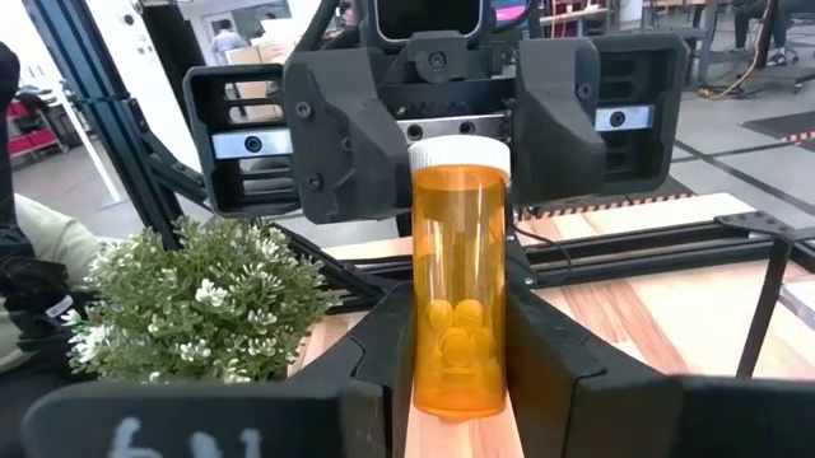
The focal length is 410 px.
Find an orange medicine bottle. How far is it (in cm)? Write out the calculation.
Pixel: (460, 163)
Edges: (459, 135), (459, 420)
Span in pixels = 420 - 135 = 285 px
True span: about 6.4 cm
Distance = focal length * true span / span in pixels = 410 * 6.4 / 285 = 9.2 cm
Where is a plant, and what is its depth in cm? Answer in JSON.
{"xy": [205, 312], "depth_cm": 28.8}
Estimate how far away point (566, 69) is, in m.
0.136
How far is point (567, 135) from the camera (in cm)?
10.6
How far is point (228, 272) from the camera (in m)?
0.295
